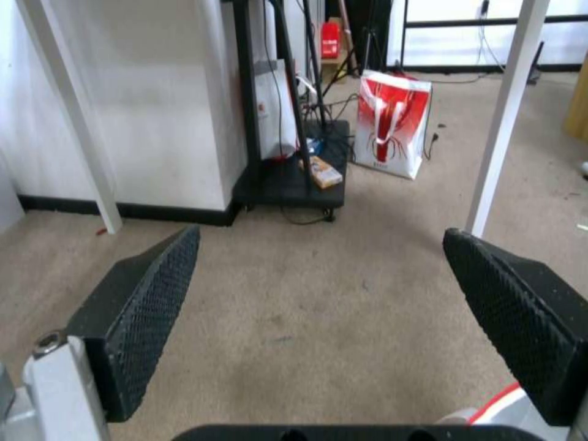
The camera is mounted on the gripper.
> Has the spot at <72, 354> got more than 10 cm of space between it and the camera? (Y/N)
N
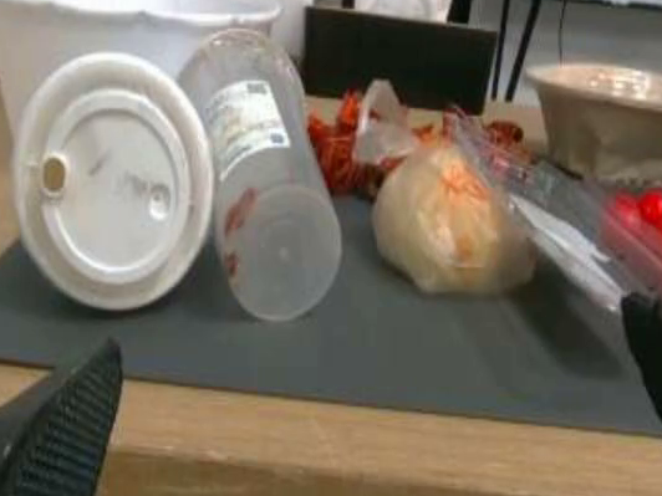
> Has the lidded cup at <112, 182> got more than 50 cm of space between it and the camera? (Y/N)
N
